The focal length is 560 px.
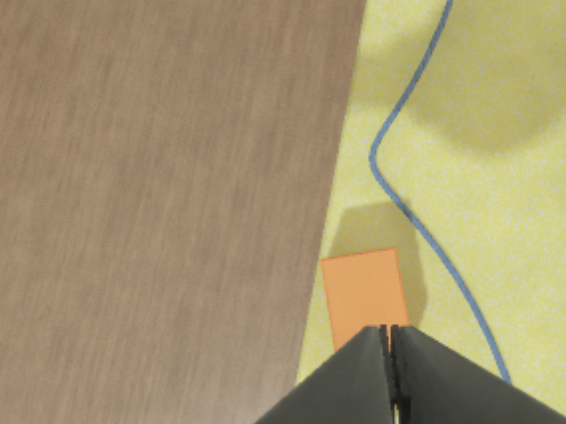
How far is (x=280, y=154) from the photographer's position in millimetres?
1249

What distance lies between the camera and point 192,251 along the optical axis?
1.22 meters

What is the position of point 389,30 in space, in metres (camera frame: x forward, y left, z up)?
(0.305, -0.059, 0.099)

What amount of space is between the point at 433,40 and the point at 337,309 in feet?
0.52

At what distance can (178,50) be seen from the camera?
1327 millimetres

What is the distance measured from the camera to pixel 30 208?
4.218 ft

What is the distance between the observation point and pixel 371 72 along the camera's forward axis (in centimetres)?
30.2

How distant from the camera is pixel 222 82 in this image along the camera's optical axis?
1299 millimetres

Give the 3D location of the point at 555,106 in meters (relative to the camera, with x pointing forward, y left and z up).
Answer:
(0.286, -0.146, 0.057)

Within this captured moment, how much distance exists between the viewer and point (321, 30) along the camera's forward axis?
130.0cm

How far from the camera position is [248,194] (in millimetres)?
1238

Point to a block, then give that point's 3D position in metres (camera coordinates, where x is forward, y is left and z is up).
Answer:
(363, 293), at (0.237, -0.035, -0.035)
